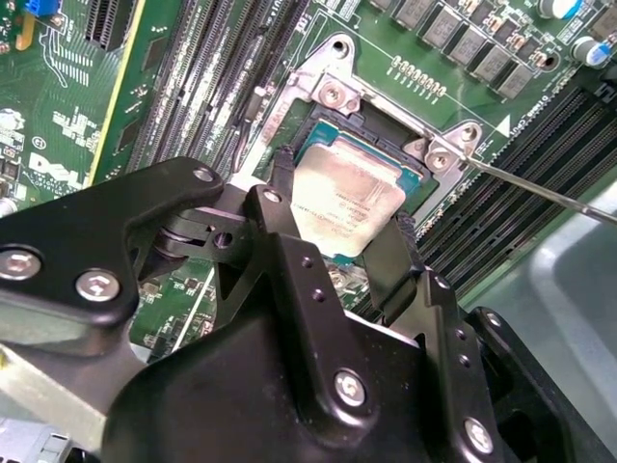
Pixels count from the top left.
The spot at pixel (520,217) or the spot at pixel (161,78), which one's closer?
The spot at pixel (161,78), by the look of it.

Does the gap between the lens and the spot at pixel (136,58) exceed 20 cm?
No

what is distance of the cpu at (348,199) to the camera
Maybe 14.5 cm.

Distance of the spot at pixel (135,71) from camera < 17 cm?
Yes

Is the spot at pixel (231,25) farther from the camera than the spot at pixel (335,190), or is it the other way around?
The spot at pixel (335,190) sits farther back.

